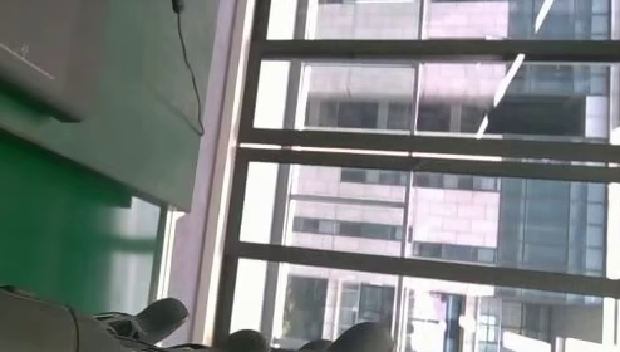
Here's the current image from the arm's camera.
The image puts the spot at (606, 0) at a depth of 2.88 m.
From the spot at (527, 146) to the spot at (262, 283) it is 1.47 m.
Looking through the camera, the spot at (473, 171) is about 2.76 m away.
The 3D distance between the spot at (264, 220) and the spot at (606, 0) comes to 2.03 m.
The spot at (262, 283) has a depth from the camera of 2.81 m.
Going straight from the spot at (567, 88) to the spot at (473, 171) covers 0.60 m.
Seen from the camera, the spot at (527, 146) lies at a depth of 2.74 m.
